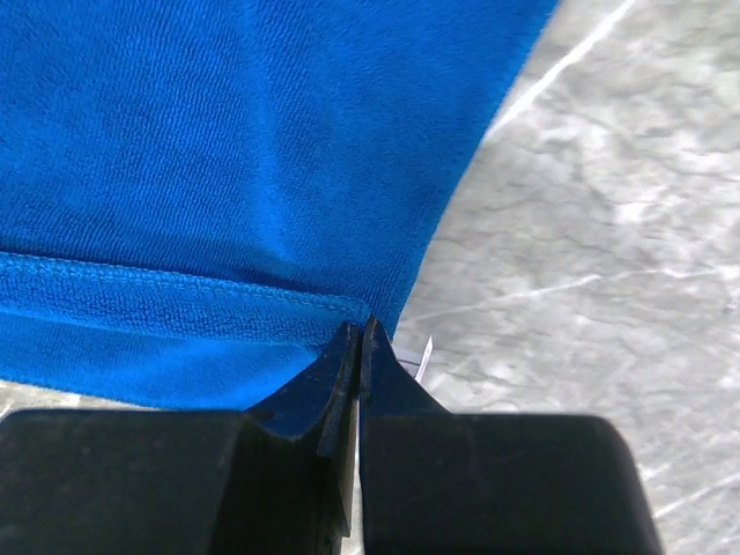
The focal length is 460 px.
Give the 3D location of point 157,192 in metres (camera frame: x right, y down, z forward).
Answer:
(-0.071, -0.026, 0.144)

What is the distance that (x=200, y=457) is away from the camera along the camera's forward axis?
32 mm

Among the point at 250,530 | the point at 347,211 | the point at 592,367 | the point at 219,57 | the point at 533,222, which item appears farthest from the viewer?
the point at 592,367

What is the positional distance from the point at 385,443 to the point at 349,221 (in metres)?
0.128

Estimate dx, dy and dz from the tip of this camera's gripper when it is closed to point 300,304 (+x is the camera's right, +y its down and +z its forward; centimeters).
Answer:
(-2.2, -0.8, 1.1)

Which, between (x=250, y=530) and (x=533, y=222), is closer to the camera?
(x=250, y=530)

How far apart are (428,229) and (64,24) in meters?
0.122

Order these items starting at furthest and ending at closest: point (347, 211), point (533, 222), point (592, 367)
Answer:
point (592, 367), point (533, 222), point (347, 211)

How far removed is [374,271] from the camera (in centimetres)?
16.5

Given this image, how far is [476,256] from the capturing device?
7.09 inches

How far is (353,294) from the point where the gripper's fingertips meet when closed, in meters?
0.021

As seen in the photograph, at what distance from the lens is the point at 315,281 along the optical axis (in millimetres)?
163

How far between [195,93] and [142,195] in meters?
0.037

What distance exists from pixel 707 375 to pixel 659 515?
0.373 ft

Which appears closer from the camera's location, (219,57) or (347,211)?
(219,57)

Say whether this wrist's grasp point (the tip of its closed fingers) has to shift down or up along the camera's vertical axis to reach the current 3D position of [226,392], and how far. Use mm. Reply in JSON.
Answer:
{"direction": "down", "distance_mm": 29}

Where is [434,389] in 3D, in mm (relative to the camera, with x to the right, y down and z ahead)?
(25, 51, 205)

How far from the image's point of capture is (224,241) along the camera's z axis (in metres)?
0.154

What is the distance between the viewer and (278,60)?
0.435ft

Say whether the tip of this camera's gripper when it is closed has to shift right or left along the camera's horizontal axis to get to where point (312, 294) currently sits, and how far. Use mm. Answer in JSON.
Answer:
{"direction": "left", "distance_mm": 18}

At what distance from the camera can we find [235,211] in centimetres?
15.1

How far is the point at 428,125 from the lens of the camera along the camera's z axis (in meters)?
0.149

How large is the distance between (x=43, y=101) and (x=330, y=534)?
13.9 cm

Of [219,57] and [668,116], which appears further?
[668,116]

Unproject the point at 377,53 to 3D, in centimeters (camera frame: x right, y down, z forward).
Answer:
(0.0, -6.7, 13.6)

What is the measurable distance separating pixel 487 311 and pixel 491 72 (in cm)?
9.4

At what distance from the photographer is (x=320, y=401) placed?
8.3cm
